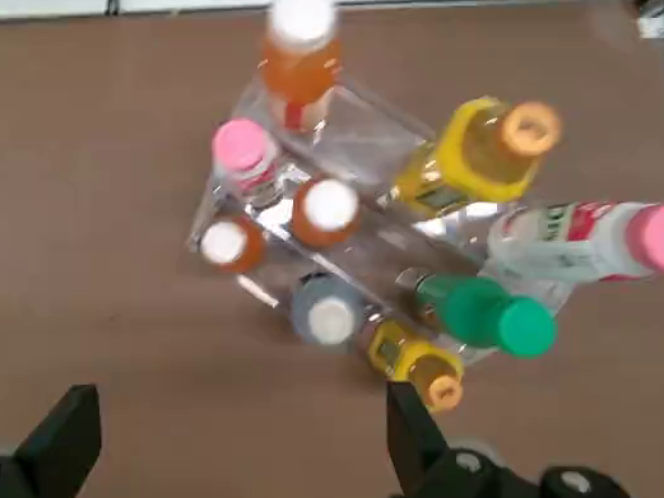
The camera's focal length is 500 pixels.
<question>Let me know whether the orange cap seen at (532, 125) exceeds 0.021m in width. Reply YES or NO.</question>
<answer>YES</answer>
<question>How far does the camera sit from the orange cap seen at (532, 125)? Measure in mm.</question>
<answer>271mm, roughly.</answer>
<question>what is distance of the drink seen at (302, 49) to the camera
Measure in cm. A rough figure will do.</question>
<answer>Close to 30cm.</answer>
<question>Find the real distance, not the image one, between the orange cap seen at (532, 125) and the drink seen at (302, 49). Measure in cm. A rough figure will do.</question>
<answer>~14cm</answer>
